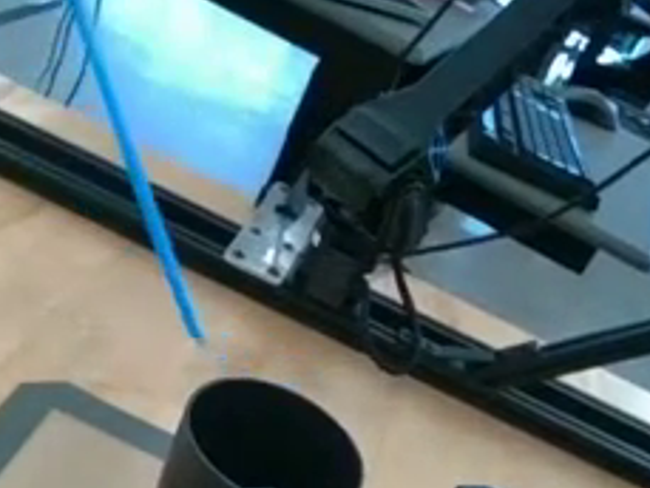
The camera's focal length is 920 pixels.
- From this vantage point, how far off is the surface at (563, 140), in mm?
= 1183
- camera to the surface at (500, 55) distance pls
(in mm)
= 699
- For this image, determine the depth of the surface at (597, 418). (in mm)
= 748
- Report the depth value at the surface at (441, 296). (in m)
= 0.839
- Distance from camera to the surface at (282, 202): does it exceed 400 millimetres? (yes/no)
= Yes.
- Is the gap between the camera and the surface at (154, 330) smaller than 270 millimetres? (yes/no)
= No.
